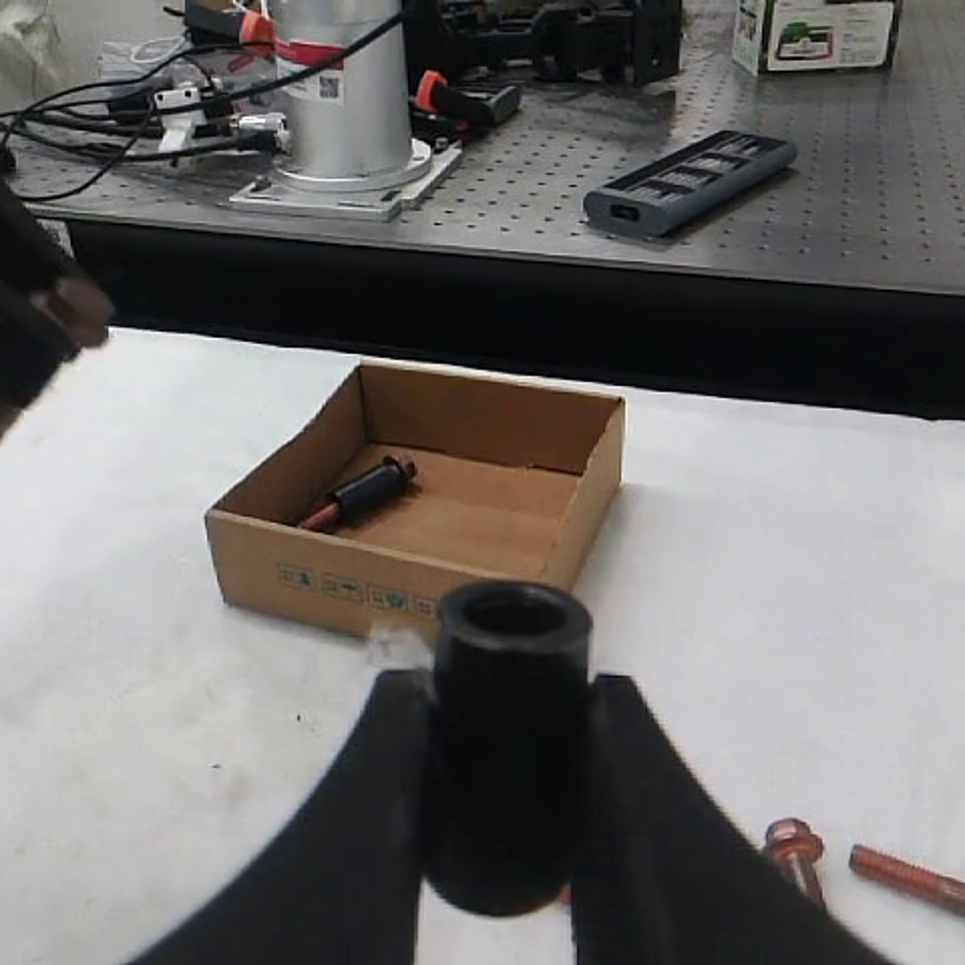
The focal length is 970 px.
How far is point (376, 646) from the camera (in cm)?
42.2
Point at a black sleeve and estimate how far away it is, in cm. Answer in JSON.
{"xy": [509, 664], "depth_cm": 10.1}
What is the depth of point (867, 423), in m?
0.560
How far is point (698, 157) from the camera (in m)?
0.733
